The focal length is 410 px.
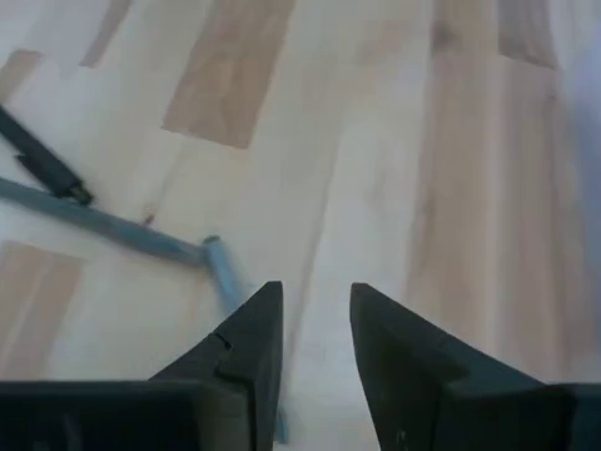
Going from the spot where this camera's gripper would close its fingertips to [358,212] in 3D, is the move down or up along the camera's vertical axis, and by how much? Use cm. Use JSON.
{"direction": "up", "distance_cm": 2.6}

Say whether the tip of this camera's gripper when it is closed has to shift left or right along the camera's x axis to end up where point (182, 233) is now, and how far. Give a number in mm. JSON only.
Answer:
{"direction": "left", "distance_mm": 58}

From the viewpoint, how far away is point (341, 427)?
16.1cm

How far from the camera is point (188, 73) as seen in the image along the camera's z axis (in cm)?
21.7

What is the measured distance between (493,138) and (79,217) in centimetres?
21.7

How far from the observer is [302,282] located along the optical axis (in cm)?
18.1

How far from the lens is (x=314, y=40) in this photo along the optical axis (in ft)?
0.788

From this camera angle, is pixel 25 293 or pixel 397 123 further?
pixel 397 123

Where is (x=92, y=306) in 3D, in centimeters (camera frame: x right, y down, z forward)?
(-8.6, 3.3, 16.3)

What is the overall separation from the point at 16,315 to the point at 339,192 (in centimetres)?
15.0

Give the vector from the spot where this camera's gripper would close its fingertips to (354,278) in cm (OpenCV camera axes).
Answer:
(2.0, 0.5, 7.7)

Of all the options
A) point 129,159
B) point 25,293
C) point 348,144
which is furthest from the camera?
point 348,144

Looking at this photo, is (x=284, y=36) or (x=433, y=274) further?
(x=284, y=36)

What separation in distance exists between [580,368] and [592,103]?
0.135m

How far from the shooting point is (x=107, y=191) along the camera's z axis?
0.601ft

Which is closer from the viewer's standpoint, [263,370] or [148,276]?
[263,370]

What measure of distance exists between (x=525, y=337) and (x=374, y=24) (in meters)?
0.194

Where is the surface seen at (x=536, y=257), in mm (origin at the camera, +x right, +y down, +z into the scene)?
(116, 16, 206)

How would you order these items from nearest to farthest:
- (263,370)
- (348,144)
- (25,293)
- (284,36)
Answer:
(263,370)
(25,293)
(348,144)
(284,36)

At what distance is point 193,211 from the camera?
186mm

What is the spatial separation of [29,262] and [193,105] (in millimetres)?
107

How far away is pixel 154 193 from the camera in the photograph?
186mm

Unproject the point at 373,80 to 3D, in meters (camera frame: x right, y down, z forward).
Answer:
(0.041, -0.082, 0.235)

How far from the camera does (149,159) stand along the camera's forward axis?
19.3 centimetres

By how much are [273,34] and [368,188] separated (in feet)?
0.361

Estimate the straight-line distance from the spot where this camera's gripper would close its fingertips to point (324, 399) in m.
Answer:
0.075

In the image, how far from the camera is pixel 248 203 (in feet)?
0.631
